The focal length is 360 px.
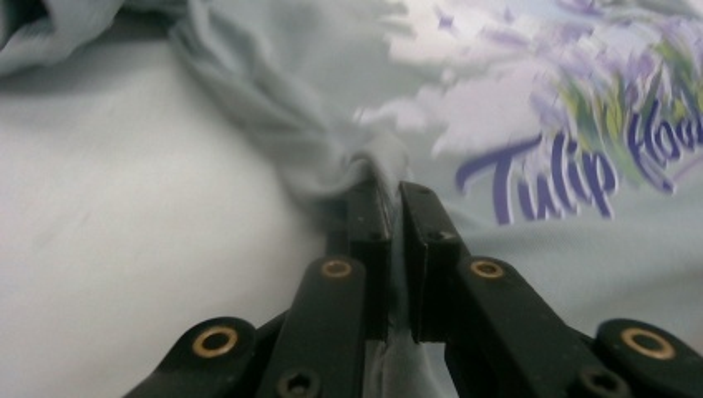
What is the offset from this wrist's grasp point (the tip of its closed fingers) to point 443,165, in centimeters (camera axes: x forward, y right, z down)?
(2.6, 2.6, -2.1)

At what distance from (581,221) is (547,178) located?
2.4 centimetres

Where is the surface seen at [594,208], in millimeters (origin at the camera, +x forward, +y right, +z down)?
(145, 98, 3)

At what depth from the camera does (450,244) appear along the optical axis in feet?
0.24

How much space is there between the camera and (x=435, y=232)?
78mm

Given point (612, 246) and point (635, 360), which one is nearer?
point (635, 360)

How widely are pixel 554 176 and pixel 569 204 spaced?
16mm

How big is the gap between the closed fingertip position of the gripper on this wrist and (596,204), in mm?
97

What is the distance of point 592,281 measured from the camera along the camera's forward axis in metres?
0.12

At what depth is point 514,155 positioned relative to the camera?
15.5 cm

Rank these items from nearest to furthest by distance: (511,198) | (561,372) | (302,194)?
(561,372) < (302,194) < (511,198)

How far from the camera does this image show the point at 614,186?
15.9cm

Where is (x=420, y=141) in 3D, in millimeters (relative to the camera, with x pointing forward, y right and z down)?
(145, 27, -24)

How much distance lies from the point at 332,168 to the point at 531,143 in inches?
3.94

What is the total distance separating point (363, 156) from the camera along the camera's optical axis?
114 mm

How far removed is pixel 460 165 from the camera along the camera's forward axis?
0.14 meters

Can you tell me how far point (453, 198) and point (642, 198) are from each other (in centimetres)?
9.5

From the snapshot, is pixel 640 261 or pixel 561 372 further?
pixel 640 261

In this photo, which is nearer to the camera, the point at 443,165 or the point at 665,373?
the point at 665,373

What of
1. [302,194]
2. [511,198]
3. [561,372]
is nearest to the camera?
[561,372]

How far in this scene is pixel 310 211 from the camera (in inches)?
4.37

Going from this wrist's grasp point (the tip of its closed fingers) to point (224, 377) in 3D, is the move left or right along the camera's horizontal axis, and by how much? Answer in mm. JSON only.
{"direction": "left", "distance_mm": 27}

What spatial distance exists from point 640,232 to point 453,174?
75mm

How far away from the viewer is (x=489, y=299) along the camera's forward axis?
0.06 m

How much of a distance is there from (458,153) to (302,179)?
6.8 cm

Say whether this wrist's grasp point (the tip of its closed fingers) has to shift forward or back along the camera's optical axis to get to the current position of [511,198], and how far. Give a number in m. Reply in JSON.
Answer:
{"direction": "forward", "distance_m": 0.024}

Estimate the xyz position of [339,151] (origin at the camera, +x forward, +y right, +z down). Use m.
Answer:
(0.119, -0.004, -0.016)
